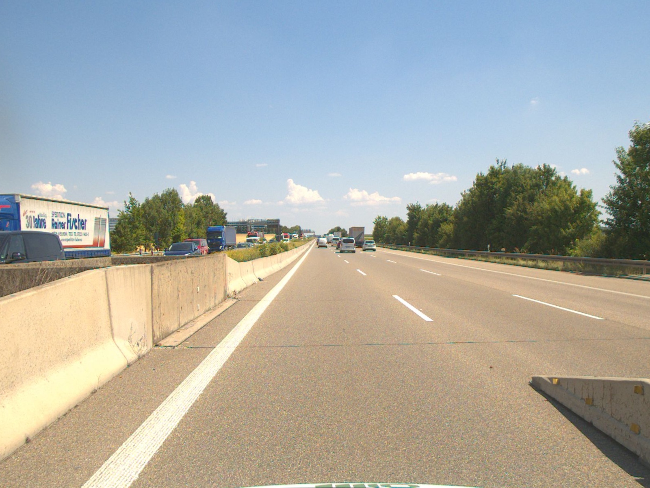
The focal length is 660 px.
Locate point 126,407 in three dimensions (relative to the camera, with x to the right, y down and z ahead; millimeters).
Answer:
(-1839, 1447, 6119)

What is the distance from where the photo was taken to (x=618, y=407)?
5.24 meters

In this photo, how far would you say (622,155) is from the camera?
3829 centimetres

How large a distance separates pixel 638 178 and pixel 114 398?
3798cm

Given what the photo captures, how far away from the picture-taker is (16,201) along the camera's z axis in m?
31.3

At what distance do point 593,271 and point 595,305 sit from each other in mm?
17608

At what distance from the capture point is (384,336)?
10813 millimetres

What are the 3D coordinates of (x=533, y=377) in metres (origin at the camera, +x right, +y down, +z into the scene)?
(2.43, 1.49, 7.65)

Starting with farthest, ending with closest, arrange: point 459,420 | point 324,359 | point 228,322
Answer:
point 228,322
point 324,359
point 459,420

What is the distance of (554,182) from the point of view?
51565 millimetres

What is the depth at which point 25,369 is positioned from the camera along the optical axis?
5.36 metres

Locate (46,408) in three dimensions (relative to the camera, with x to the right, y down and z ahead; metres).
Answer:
(-2.30, 1.30, 5.46)

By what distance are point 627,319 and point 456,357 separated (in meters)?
6.33

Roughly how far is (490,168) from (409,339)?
58.4 meters

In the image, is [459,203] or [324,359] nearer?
[324,359]

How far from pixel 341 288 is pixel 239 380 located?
1455 centimetres

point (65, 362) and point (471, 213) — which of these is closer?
point (65, 362)

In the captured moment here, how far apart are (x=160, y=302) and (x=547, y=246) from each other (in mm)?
42520

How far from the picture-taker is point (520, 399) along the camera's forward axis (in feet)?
21.4

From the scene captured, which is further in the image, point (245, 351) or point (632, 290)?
point (632, 290)

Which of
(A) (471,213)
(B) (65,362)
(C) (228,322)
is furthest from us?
(A) (471,213)

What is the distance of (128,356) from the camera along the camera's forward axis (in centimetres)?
802

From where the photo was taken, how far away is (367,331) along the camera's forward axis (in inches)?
449
